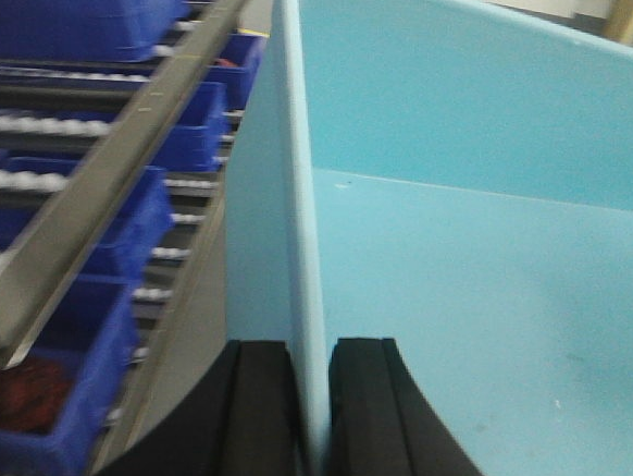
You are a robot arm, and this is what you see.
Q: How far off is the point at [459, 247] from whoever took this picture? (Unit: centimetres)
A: Around 24.9 centimetres.
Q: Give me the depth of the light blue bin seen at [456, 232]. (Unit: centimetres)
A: Around 25.3 centimetres.
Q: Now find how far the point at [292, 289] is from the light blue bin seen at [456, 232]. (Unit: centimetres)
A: Around 16.0 centimetres.
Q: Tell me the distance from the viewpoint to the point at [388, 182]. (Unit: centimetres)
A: Around 25.4 centimetres.
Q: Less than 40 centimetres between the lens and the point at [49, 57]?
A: No.
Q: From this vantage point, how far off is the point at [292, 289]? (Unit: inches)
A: Around 4.3 inches.
